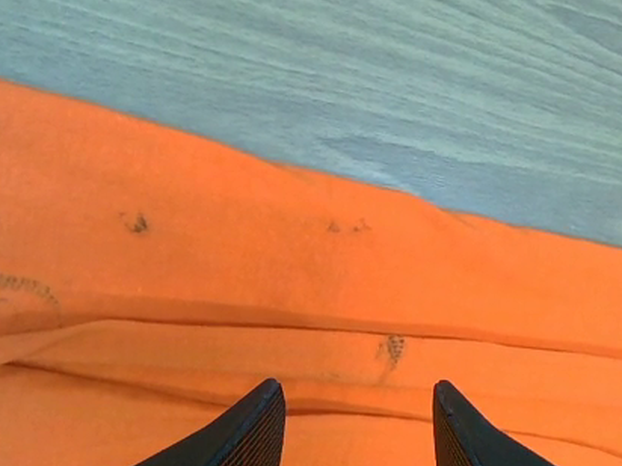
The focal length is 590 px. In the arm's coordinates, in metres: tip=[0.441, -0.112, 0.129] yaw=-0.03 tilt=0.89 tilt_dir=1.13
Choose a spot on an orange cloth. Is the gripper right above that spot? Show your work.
Orange cloth: pixel (346, 281)
Going straight down, the gripper lands at: (251, 344)
Gap right in the picture: about 0.043 m
Gap up in the picture: about 0.025 m
Picture right, in the arm's axes = (cos(yaw), sin(yaw)) = (cos(-0.03), sin(-0.03)) = (1.000, -0.030)
Picture up, in the arm's axes = (-sin(yaw), cos(yaw)) = (0.030, 1.000)
Move = gap right * picture right + gap up * picture up = 0.043 * (1.000, -0.030) + 0.025 * (0.030, 1.000) = (0.044, 0.024) m
New position = tip + move = (0.441, -0.112) + (0.044, 0.024) = (0.485, -0.088) m
Length of the move = sqrt(0.044^2 + 0.024^2) = 0.050 m
Lined up (within 0.02 m)? 0.050 >= 0.02, so no
